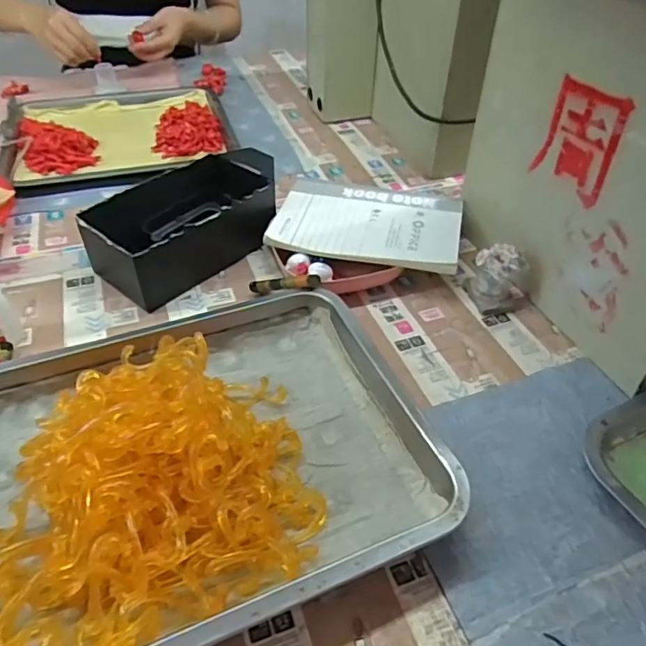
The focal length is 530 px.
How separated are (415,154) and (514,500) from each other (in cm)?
50.1

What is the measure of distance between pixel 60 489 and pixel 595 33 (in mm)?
499

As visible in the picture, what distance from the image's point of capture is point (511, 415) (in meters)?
0.439

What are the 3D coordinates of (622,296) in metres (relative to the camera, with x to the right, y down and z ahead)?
(0.243, -0.022, 0.434)

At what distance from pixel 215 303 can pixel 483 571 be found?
335mm

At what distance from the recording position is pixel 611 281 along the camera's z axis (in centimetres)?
44.1

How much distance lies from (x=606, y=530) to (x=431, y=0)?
569 millimetres

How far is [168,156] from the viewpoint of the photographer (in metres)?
0.728

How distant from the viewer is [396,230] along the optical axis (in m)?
0.563

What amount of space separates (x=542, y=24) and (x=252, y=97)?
533 mm

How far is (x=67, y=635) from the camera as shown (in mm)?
306

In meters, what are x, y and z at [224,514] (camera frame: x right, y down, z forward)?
(-0.060, 0.118, 0.328)

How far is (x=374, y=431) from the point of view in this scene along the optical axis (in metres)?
0.419

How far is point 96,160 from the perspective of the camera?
0.712m

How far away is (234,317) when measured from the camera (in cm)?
47.3

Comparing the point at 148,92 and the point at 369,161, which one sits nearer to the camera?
the point at 369,161

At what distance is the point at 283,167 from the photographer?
0.721m

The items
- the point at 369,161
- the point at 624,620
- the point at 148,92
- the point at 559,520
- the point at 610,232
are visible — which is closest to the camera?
the point at 624,620

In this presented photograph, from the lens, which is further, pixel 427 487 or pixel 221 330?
pixel 221 330

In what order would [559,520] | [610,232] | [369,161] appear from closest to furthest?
[559,520]
[610,232]
[369,161]

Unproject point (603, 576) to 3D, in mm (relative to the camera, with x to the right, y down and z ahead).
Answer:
(183, 165, 348)

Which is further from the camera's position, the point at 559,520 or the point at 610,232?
the point at 610,232
